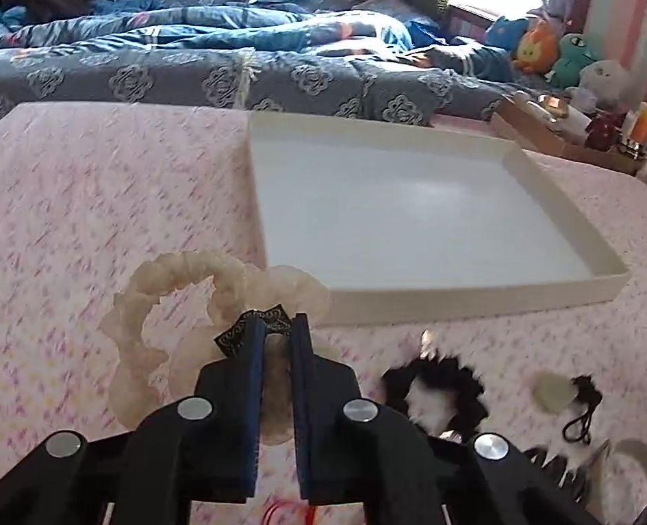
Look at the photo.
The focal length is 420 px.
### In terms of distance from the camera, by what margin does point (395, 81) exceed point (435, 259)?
47.6 cm.

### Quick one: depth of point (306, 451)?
7.2 cm.

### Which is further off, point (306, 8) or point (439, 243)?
Point (306, 8).

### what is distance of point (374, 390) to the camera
23.2 cm.

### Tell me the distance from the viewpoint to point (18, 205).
28.0 cm.

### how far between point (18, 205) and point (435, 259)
34.5 cm.

